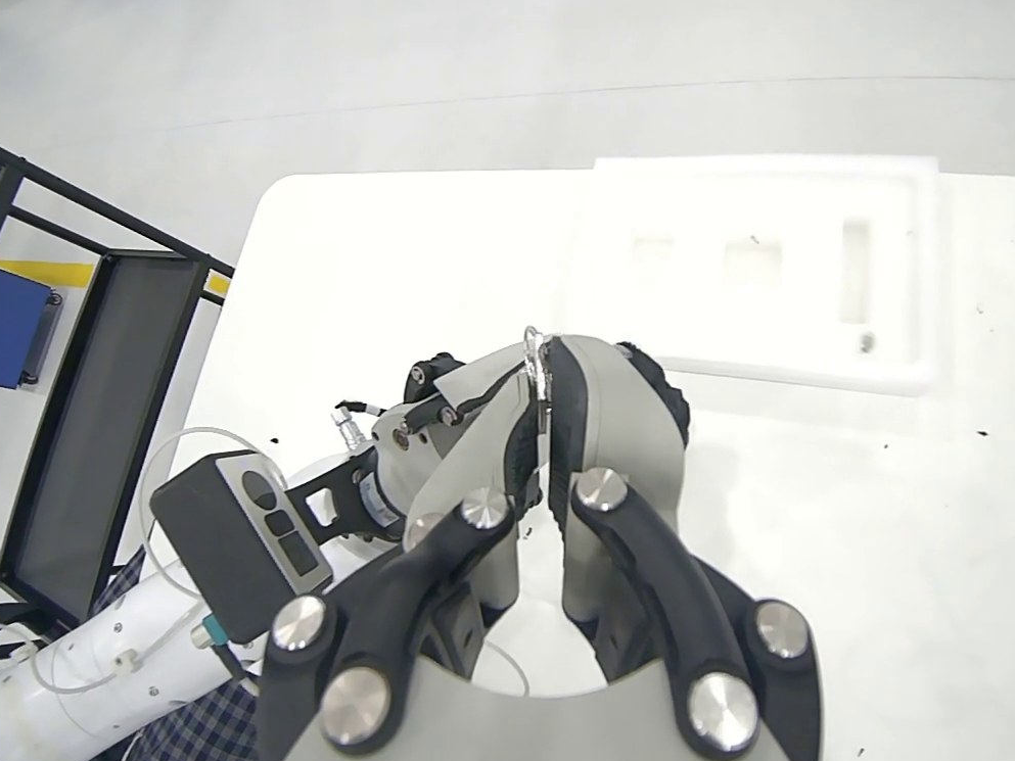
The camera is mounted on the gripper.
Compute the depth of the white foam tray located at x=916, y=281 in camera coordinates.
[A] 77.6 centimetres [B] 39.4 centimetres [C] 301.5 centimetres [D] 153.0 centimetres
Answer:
B
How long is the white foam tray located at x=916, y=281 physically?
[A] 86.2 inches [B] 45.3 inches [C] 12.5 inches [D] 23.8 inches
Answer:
C
